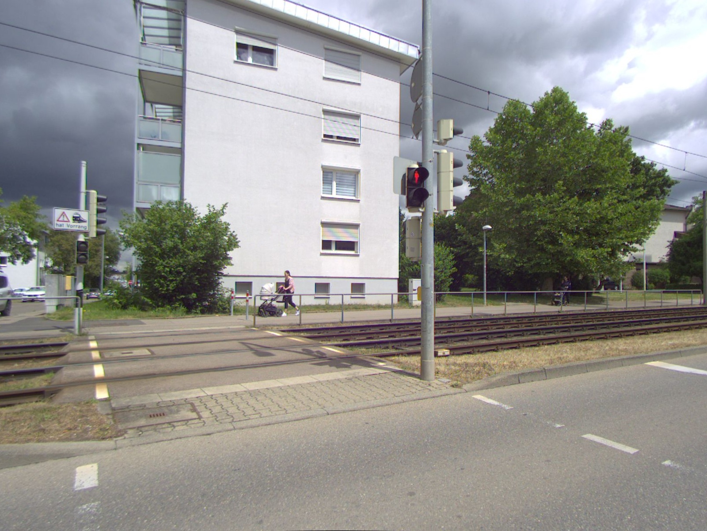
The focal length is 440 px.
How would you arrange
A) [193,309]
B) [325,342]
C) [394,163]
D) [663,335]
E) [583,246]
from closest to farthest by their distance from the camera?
[394,163] < [325,342] < [663,335] < [193,309] < [583,246]

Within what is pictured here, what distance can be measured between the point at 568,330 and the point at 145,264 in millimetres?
13651

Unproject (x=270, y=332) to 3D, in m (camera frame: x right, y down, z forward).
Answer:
(-2.04, 1.56, 10.55)

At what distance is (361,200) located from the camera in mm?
21570

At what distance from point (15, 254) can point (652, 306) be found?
2290 inches

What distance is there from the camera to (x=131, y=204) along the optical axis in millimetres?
17999

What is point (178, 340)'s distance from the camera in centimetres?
908

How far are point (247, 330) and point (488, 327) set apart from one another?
654 centimetres

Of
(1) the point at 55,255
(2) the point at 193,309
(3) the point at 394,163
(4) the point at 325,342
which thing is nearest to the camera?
(3) the point at 394,163

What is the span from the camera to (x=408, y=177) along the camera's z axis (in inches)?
238

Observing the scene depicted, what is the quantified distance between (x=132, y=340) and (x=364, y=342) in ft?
16.2

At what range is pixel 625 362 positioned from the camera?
7498 mm

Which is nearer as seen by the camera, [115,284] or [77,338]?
[77,338]

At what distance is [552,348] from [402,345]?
9.95 ft

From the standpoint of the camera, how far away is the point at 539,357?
750cm

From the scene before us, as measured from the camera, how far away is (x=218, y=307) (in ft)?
52.1

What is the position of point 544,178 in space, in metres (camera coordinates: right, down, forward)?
(12.63, -5.55, 29.26)

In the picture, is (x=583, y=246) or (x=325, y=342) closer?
(x=325, y=342)

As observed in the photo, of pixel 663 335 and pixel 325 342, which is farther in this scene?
pixel 663 335

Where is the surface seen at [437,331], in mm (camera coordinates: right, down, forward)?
(2396, 1807, 12466)

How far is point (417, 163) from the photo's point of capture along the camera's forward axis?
20.0 ft

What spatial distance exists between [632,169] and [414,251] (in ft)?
98.4

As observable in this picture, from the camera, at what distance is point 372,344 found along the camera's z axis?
965 cm
